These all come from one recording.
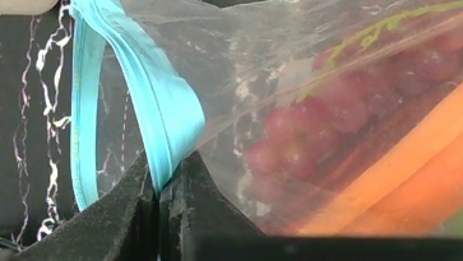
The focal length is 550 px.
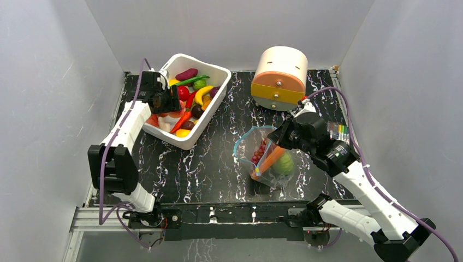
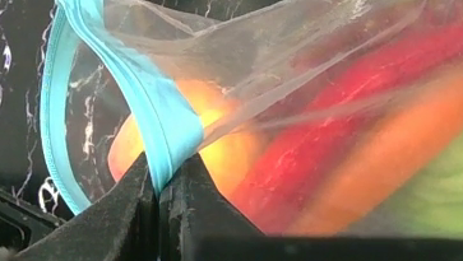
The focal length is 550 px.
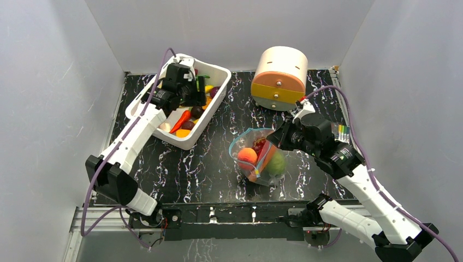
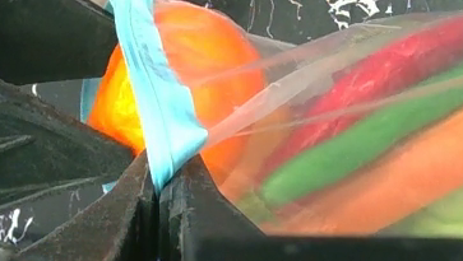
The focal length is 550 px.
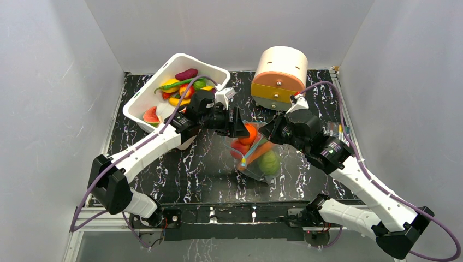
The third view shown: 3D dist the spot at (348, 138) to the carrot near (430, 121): 1.6 inches
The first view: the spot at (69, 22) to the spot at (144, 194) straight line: 16.1 inches
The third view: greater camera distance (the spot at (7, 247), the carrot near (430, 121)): The spot at (7, 247)
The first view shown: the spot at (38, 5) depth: 18.6 inches
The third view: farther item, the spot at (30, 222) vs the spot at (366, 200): The spot at (30, 222)
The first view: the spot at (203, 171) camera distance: 5.2 inches
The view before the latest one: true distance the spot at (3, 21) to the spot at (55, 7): 1.0 inches
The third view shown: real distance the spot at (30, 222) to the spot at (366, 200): 15.3 inches
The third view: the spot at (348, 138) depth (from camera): 9.4 inches
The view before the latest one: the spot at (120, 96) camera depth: 7.1 inches
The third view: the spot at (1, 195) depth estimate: 21.9 inches
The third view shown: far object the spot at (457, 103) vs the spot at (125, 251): The spot at (457, 103)
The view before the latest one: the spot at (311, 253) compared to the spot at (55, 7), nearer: The spot at (311, 253)
